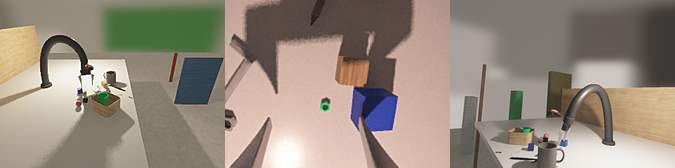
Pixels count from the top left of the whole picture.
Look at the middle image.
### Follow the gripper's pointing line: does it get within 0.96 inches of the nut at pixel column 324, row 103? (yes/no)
yes

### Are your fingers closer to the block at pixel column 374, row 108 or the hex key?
the block

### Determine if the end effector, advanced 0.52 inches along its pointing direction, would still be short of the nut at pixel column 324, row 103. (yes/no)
yes

